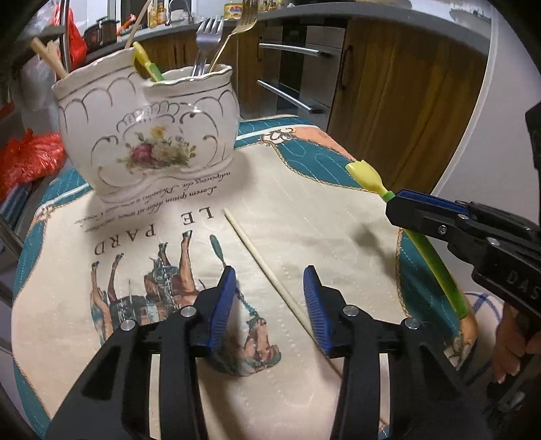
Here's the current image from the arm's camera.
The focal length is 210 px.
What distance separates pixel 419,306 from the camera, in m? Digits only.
0.113
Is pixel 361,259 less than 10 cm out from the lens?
Nope
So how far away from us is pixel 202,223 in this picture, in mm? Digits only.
154
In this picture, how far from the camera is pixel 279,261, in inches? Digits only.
5.4
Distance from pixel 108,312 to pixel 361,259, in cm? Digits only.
18.4
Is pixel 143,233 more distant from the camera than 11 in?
Nope
